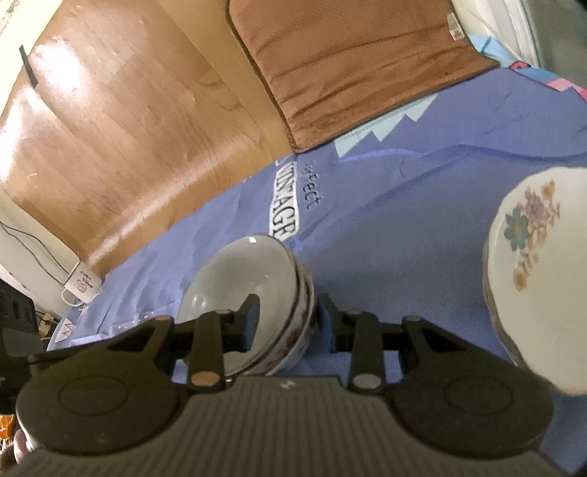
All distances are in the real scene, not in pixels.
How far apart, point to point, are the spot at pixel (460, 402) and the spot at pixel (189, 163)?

The distance is about 21.3 in.

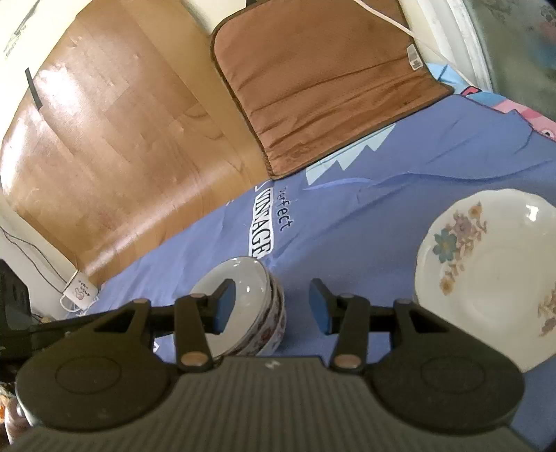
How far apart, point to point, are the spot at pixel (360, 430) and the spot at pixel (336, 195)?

The distance is about 10.8 in.

